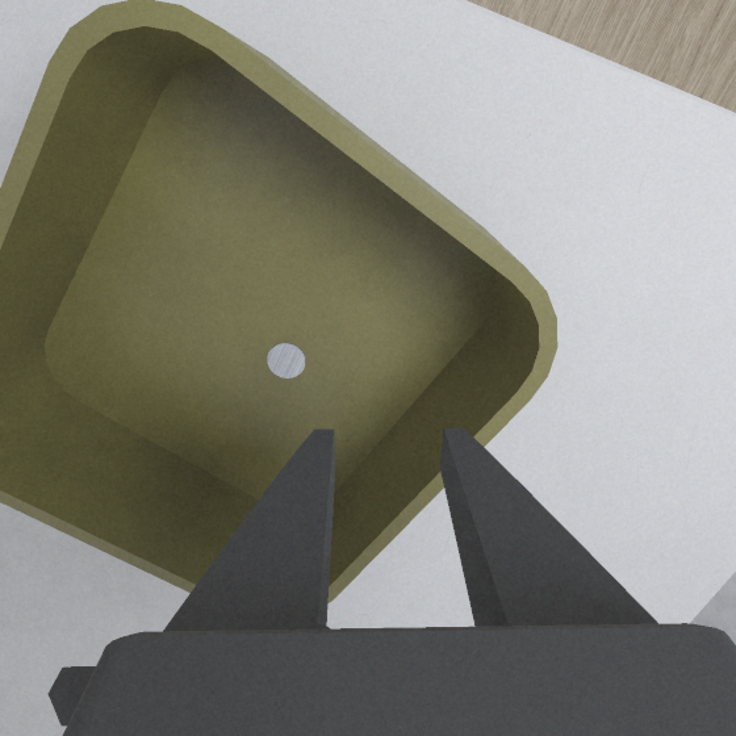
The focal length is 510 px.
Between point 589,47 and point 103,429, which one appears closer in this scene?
point 103,429

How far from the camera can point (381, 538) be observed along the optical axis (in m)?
0.230

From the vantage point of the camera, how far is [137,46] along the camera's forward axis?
0.168 m

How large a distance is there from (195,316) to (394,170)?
0.145 m

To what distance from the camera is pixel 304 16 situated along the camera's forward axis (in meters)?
0.210

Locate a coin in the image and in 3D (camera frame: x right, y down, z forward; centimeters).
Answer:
[287, 360], at (-4.3, -0.4, 27.2)

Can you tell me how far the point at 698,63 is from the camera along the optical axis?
0.946 meters

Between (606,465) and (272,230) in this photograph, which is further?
(606,465)

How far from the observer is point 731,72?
0.952 metres

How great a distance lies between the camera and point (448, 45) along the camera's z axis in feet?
0.701

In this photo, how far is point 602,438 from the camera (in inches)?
11.64

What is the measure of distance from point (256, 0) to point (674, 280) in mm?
230

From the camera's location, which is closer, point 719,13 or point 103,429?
point 103,429

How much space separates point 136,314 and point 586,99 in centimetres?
23.6

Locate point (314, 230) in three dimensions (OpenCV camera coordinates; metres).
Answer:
(-0.025, -0.066, 0.244)

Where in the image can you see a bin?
[218,268]

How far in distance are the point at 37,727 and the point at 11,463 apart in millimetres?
338

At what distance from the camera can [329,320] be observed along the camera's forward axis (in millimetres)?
264

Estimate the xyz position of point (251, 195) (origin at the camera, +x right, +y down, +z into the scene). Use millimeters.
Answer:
(-54, -80, 238)
